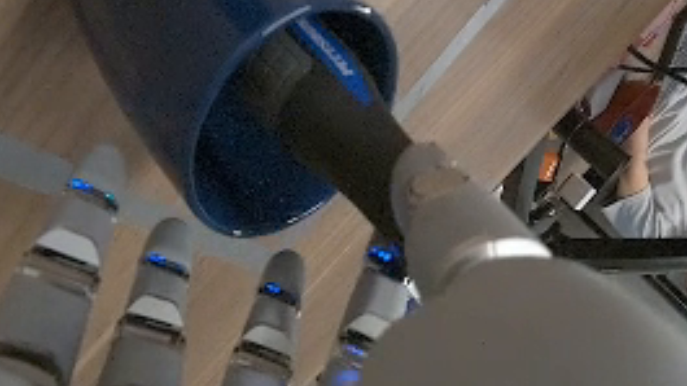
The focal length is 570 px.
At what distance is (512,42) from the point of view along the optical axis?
468 millimetres

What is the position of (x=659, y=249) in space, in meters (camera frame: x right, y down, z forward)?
(0.478, 0.083, 0.859)

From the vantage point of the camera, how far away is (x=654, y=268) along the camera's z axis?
0.868 meters

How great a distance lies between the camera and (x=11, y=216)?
0.265 m

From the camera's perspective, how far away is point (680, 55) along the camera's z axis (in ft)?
3.719

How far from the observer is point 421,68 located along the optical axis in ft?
1.338

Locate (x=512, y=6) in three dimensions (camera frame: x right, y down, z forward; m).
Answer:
(0.121, -0.119, 0.435)

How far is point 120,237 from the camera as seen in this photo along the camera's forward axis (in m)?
0.314

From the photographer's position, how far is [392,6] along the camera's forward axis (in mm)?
351

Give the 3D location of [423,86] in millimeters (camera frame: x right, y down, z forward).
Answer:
(57, -66, 423)

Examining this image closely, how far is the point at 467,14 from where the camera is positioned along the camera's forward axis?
0.405 m

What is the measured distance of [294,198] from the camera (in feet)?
0.704
